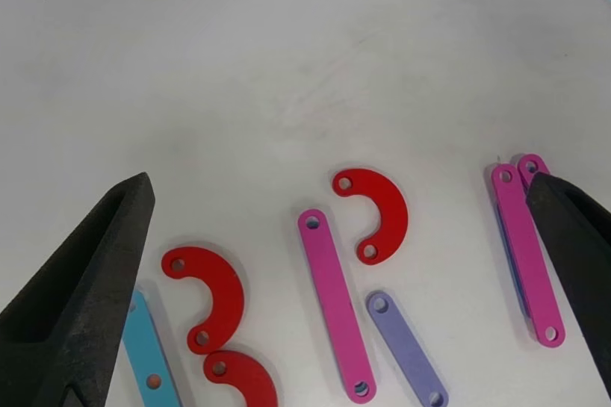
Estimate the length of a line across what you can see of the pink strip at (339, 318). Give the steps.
True size ~ 13.2 cm
Opposite edges: (308, 209), (364, 402)
Apparent size = sqrt((364 - 308)**2 + (402 - 209)**2) = 201 px
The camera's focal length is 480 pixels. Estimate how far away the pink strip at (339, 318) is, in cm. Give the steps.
Distance from the camera = focal length * true size / apparent size = 480 * 13.2 / 201 = 31.5 cm
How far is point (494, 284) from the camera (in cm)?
33.9
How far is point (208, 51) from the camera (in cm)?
35.4
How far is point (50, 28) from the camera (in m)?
0.349
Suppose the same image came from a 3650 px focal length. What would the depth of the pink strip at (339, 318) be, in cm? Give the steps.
Distance from the camera = focal length * true size / apparent size = 3650 * 13.2 / 201 = 239.7 cm
